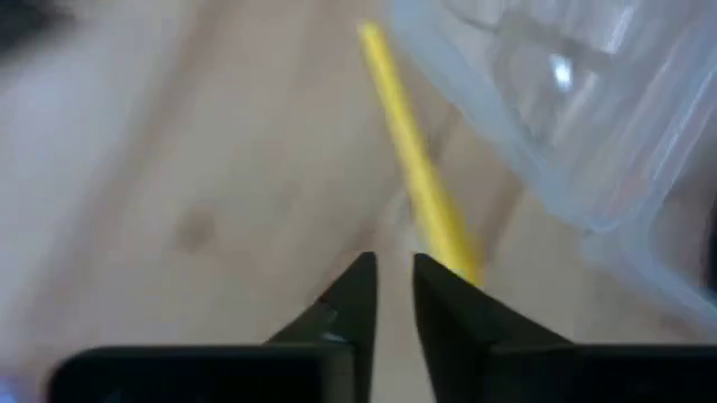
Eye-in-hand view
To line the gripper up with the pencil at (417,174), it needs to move 1.6 centimetres to the right.
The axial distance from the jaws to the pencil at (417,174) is 7.2 centimetres.
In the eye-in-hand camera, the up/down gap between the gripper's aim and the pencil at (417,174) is 1.0 centimetres up.
